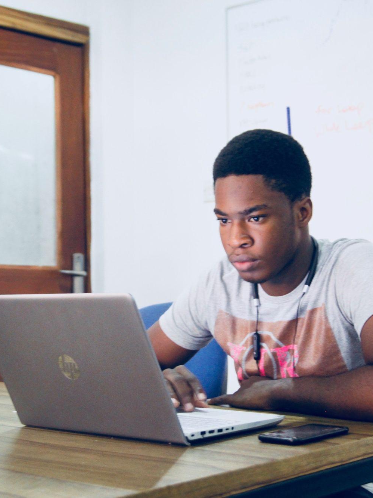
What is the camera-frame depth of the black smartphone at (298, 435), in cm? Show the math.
Edges: (262, 441), (346, 426)
Real size across the view ≈ 10.7 cm
Size in pixels = √((346 − 262)² + (441 − 426)²) = 85 px
Focal length ≈ 710 px
Distance = focal length × real size ÷ size in pixels = 710 × 10.7 ÷ 85 = 89.4 cm
